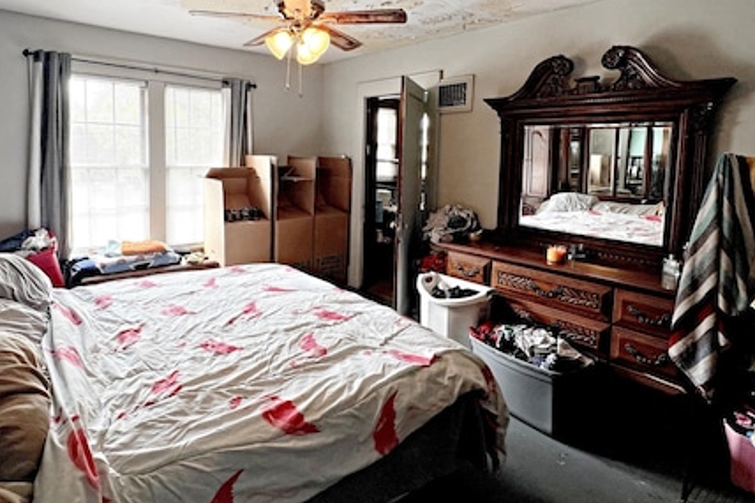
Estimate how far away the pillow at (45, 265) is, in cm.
299.6
